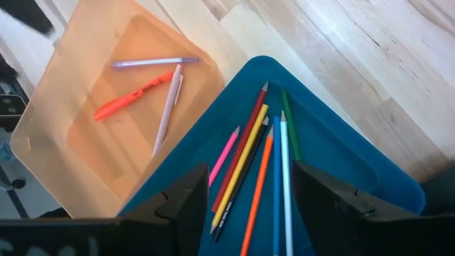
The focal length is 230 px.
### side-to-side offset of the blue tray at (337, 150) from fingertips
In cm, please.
11.0 centimeters to the right

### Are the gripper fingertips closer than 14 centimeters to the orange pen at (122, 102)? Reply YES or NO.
NO

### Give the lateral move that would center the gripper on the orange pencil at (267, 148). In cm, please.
3.5 centimeters to the right

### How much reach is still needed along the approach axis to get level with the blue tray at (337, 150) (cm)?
13.3 centimeters

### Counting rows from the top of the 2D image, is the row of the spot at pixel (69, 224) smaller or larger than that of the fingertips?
larger

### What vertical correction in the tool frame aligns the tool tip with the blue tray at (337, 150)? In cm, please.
5.5 centimeters down

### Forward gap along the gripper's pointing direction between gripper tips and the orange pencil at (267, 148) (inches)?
5.7 inches

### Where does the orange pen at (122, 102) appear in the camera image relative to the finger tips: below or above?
above

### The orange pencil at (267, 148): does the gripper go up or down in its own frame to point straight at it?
down

